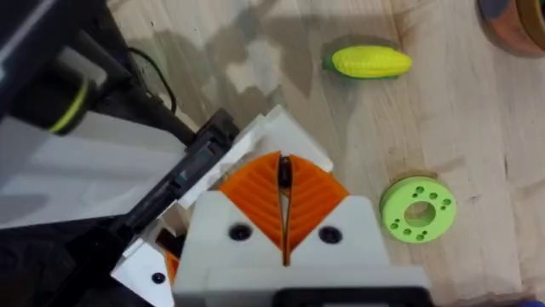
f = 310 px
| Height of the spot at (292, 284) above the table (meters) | 0.293 |
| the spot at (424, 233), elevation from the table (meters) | 0.018 |
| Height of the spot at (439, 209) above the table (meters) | 0.020 |
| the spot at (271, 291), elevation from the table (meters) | 0.294 |
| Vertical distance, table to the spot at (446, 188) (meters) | 0.018 |
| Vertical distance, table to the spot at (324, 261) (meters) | 0.283 |
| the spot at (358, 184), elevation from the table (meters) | 0.000 |
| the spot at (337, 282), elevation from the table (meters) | 0.292 |
